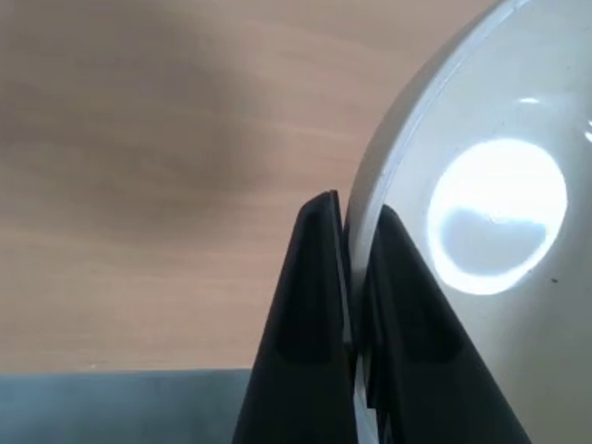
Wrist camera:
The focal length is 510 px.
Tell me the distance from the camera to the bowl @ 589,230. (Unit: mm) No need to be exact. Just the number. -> 171
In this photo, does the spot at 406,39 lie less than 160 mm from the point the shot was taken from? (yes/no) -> No.
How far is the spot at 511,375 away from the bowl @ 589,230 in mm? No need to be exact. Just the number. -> 57
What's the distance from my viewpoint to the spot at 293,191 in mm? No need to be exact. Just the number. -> 294
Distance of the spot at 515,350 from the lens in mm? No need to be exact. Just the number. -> 171
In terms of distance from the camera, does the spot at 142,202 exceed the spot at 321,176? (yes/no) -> No.
